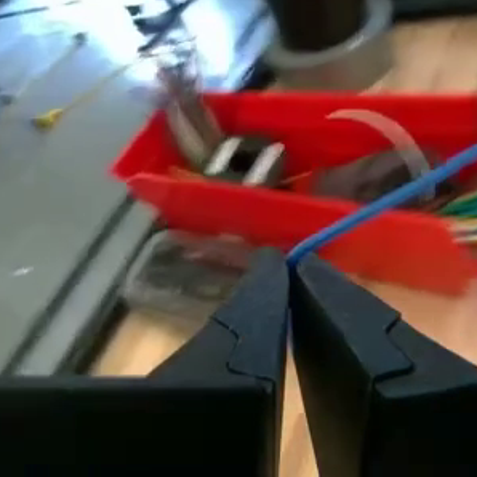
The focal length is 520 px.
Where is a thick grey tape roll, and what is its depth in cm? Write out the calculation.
Position in the image: (344, 68)
Edges: (279, 80), (390, 31)
Size in the image = sqrt((390 - 279)^2 + (80 - 31)^2) = 121 px
Real size ≈ 12.4 cm
Depth = focal length * real size / size in the image = 520 * 12.4 / 121 = 53.3 cm
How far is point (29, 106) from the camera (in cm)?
295.2
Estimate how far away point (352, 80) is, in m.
0.530
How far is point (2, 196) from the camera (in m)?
2.354
